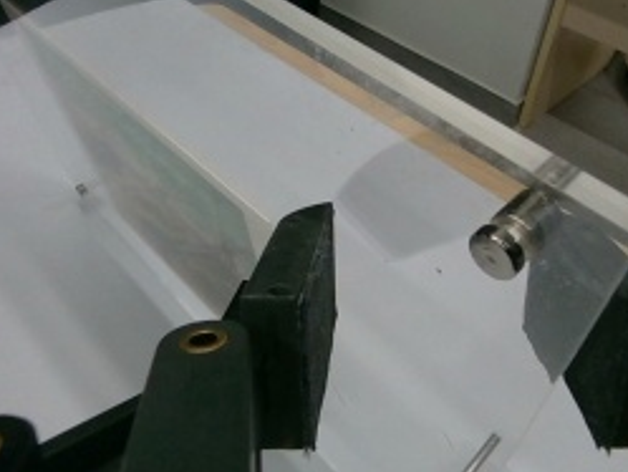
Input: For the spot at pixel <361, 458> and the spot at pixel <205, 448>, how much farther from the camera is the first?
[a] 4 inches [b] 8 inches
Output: [b] 8 inches
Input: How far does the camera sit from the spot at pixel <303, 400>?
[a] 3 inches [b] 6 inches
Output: [a] 3 inches
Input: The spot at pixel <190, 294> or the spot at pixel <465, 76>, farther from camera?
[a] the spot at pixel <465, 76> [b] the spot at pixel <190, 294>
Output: [a] the spot at pixel <465, 76>
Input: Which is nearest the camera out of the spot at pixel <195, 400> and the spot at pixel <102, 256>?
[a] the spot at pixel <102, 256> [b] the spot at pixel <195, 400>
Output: [b] the spot at pixel <195, 400>
